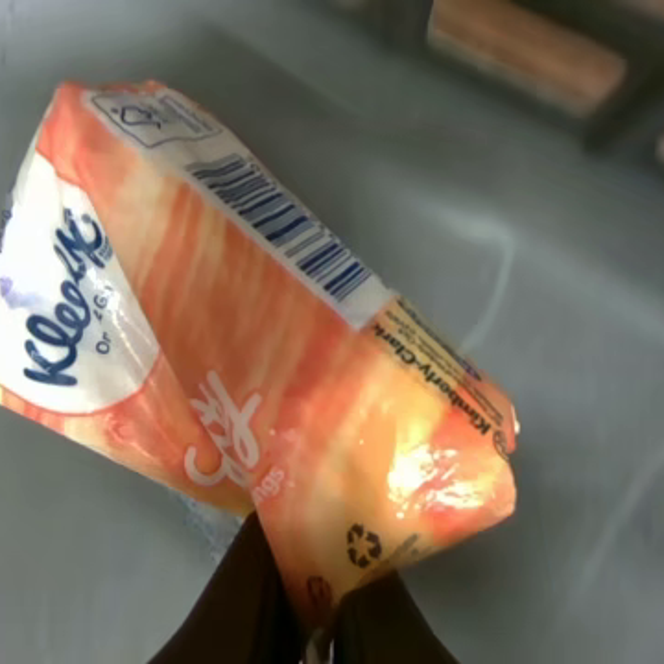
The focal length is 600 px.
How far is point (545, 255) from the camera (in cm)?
9.7
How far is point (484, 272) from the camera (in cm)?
9.9
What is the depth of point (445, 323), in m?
0.100
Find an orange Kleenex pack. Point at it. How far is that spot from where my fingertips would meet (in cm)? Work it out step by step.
Where the fingertips would meet: at (297, 546), depth ≈ 9.5 cm
Orange Kleenex pack: at (192, 332), depth ≈ 7.4 cm
Forward = object depth - fingertip depth = 7.4 - 9.5 = -2.1 cm
Right of the fingertips ≈ -1.3 cm
Down from the fingertips ≈ -3.4 cm
Distance = sqrt(forward^2 + right^2 + down^2) = sqrt((-2.1)^2 + (-1.3)^2 + (-3.4)^2) = 4.2 cm
